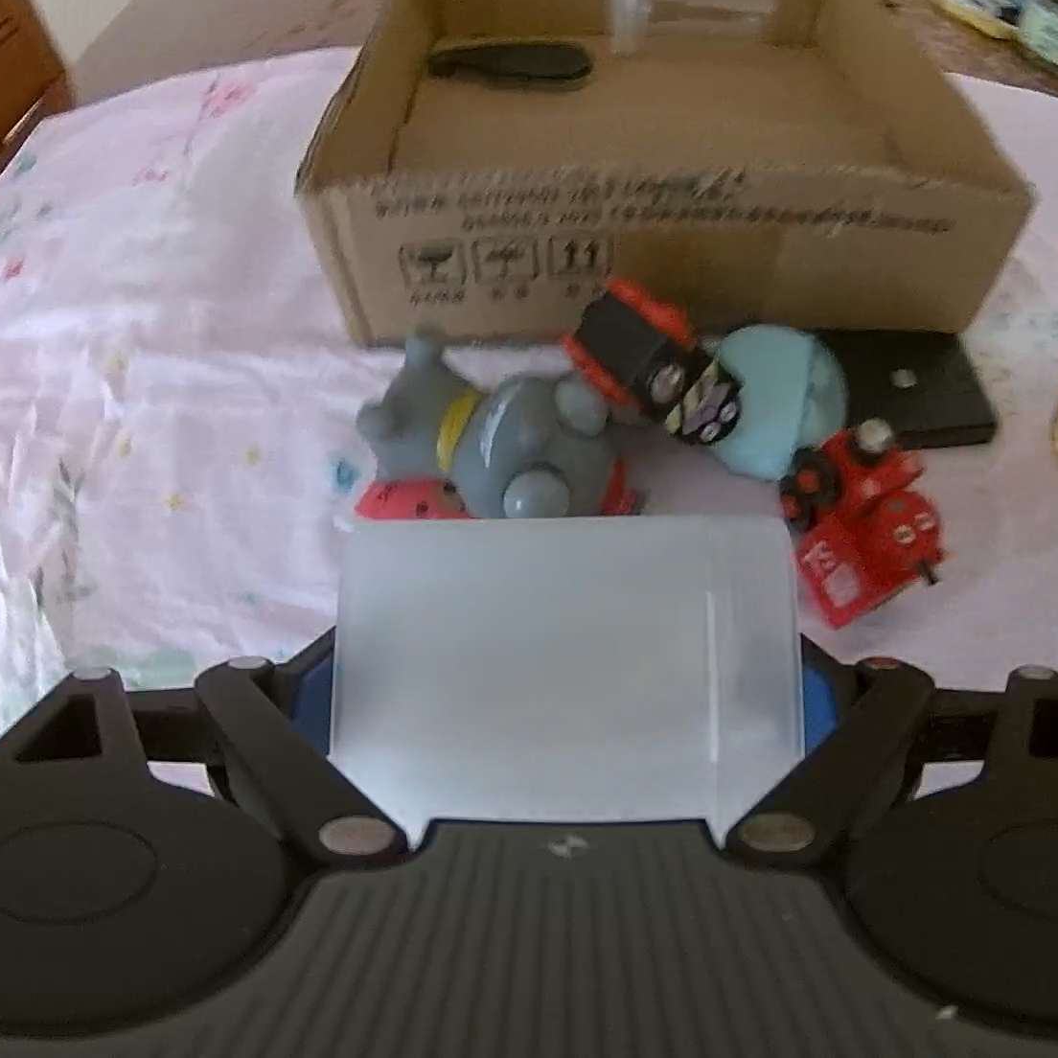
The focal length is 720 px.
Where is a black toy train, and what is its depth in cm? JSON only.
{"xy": [657, 374], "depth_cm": 18.3}
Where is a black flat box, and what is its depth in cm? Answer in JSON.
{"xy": [920, 386], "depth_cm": 24.2}
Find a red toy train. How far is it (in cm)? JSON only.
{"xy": [862, 521], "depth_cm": 17.7}
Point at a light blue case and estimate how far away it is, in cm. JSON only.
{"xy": [785, 407], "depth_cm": 22.0}
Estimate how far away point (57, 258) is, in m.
0.287
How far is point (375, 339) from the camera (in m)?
0.252
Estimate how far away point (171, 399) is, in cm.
24.2
